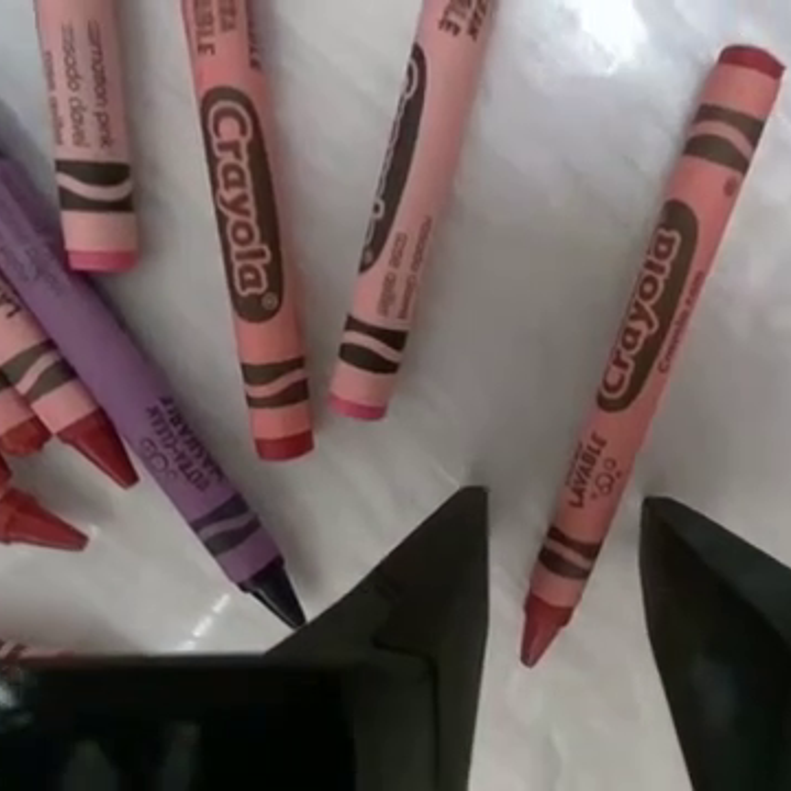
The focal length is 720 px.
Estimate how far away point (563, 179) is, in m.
0.10
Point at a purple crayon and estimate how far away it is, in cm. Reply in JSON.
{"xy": [80, 330], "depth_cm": 9.6}
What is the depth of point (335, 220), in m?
0.10
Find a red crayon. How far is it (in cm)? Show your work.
Pixel: (638, 361)
Endpoints: (525, 662), (756, 46)
Apparent size = √((756 − 525)² + (662 − 46)²) = 658 px
Physical size ≈ 9.1 cm
Distance from the camera = focal length × physical size ÷ apparent size = 720 × 9.1 ÷ 658 = 10.0 cm
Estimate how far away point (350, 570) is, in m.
0.11
